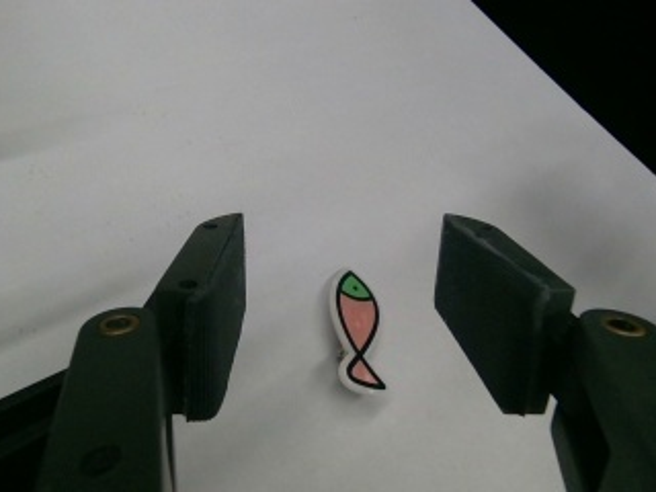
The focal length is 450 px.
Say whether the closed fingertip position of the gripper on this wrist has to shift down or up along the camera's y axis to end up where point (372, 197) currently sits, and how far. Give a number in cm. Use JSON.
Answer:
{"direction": "up", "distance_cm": 3.1}

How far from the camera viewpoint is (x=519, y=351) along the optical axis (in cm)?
8.0

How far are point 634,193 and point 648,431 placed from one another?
0.341 metres

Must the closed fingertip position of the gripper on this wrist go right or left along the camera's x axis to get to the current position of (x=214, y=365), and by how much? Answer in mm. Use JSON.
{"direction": "left", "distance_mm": 25}

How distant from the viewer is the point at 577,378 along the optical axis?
0.239 ft

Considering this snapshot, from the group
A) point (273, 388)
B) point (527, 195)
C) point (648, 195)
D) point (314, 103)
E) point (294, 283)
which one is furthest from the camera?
point (648, 195)

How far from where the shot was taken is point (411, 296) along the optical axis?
0.202 metres

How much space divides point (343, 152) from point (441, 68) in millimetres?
137

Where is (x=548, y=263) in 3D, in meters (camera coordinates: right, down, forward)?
(0.123, 0.010, 0.252)

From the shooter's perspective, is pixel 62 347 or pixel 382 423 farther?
pixel 382 423

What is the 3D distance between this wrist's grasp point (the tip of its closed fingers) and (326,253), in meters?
0.083

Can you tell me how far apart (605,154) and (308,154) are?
0.842 feet

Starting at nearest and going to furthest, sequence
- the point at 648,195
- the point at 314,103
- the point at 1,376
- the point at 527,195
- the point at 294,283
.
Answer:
the point at 1,376 → the point at 294,283 → the point at 314,103 → the point at 527,195 → the point at 648,195

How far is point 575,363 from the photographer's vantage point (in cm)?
7.3

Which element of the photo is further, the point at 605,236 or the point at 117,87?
the point at 605,236

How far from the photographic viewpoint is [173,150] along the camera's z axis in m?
0.190

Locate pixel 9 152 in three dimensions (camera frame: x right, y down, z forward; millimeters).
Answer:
(-119, -35, 159)

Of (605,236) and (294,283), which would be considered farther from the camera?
(605,236)

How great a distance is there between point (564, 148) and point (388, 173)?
169mm

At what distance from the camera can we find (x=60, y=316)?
0.139m

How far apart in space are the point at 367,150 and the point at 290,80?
59 mm

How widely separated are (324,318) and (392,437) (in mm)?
51

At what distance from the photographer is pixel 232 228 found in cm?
9.8

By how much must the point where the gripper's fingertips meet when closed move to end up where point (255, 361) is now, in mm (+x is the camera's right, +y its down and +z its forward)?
(-32, 35, 45)

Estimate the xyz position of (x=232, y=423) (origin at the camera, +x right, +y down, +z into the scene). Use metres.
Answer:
(-0.031, 0.058, 0.144)

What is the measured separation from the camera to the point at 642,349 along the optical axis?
0.221ft

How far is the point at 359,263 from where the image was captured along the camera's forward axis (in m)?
0.200
